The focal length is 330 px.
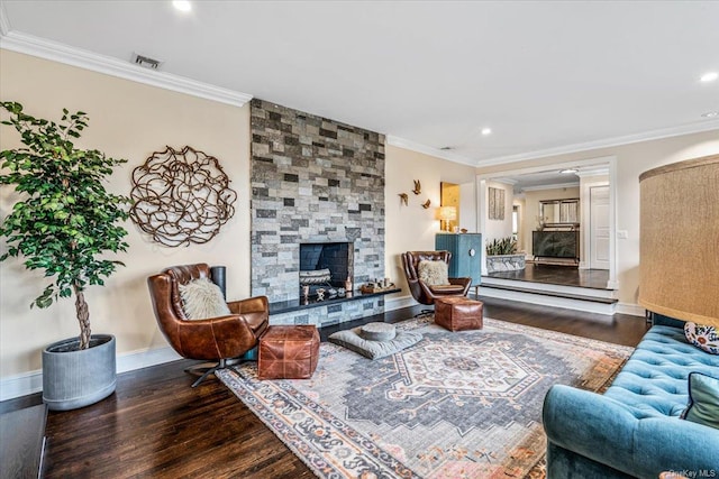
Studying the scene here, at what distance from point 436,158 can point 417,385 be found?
4.49m

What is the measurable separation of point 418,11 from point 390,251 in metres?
3.60

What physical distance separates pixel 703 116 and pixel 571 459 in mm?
5189

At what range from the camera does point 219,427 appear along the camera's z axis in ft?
7.13

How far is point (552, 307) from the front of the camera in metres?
5.58

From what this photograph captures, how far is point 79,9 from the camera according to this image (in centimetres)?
230

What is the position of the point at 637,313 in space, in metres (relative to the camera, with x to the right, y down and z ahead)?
(4.21, 1.12, 5.05)

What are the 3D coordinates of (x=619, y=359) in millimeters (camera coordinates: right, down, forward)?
(2532, 1170, 3254)

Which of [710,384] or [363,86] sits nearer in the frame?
[710,384]

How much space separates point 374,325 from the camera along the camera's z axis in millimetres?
3689

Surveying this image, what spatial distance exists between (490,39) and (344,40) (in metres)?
1.15

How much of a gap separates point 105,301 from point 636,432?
146 inches

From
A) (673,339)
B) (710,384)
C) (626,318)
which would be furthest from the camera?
(626,318)

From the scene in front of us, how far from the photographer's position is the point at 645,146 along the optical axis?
4.99 m

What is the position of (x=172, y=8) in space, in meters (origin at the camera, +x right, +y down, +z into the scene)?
(-1.27, -1.58, 2.28)

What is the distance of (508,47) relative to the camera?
2.73 meters

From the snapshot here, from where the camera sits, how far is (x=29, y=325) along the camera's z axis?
267 cm

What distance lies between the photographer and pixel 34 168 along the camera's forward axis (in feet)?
7.34

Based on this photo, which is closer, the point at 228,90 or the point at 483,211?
the point at 228,90

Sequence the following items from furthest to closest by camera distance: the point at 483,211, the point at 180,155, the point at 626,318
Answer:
the point at 483,211, the point at 626,318, the point at 180,155

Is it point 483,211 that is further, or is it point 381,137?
point 483,211

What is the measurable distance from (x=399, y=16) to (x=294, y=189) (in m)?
2.37

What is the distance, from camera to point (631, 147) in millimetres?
5105
